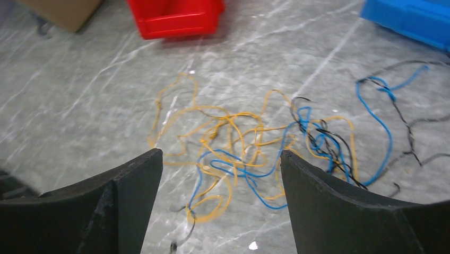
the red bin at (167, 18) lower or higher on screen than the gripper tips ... higher
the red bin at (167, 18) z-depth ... 32.2 centimeters
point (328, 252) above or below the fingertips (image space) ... below
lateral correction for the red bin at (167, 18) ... 8.1 centimeters left
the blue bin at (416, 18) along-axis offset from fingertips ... 14.6 centimeters
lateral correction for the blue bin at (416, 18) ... 19.1 centimeters right
